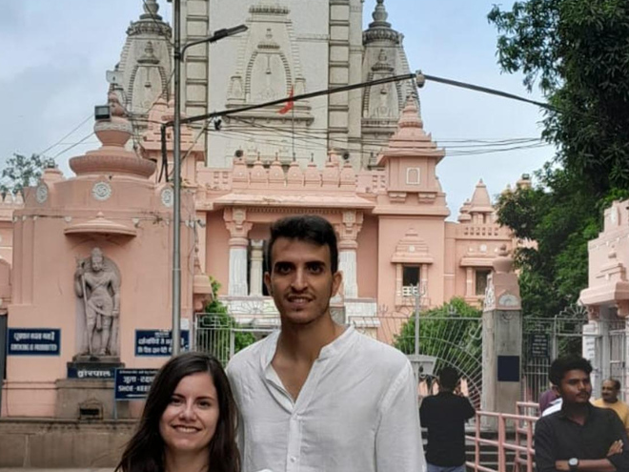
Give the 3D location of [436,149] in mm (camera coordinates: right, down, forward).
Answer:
(3558, -2519, 38747)

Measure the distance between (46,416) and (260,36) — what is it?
99.3ft

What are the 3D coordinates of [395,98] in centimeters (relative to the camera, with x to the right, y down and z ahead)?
(298, -501, 4871)

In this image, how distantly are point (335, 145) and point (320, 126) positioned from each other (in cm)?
85

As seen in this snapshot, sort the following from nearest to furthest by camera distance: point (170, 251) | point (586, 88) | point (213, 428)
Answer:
point (213, 428)
point (586, 88)
point (170, 251)

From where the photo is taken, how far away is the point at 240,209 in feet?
126

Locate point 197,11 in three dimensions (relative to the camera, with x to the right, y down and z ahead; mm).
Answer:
(-4092, -7850, 46750)

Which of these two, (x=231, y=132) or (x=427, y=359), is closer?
(x=427, y=359)

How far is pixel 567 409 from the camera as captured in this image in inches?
289

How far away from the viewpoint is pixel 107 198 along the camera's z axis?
17.6 meters

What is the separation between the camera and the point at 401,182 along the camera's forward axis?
39.0 m

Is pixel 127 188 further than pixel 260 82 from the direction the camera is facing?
No

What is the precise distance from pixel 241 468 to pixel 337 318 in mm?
15726

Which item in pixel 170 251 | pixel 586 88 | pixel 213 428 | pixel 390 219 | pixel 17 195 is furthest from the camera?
pixel 17 195

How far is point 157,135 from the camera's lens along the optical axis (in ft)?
130

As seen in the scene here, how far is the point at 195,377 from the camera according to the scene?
3.22 meters

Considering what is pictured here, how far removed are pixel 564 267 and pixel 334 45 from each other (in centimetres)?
1959

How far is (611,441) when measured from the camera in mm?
7312

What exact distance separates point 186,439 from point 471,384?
1730 centimetres

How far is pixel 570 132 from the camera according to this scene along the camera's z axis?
15.5 metres

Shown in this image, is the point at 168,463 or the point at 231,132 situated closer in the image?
the point at 168,463

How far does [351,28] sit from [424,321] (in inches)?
873

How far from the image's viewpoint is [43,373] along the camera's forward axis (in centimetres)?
1713
